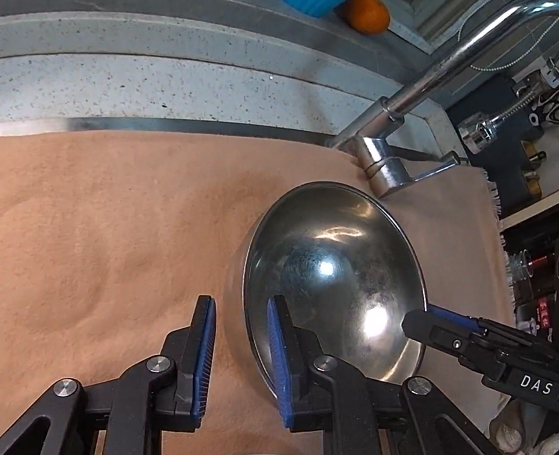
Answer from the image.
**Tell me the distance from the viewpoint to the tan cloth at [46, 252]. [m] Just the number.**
0.149

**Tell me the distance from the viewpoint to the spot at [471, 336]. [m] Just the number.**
0.146

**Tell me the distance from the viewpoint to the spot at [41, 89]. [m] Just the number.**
0.207

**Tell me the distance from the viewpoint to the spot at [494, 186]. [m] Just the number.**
0.475

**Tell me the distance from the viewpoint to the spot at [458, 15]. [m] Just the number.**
0.444

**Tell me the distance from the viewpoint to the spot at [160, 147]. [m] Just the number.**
0.215

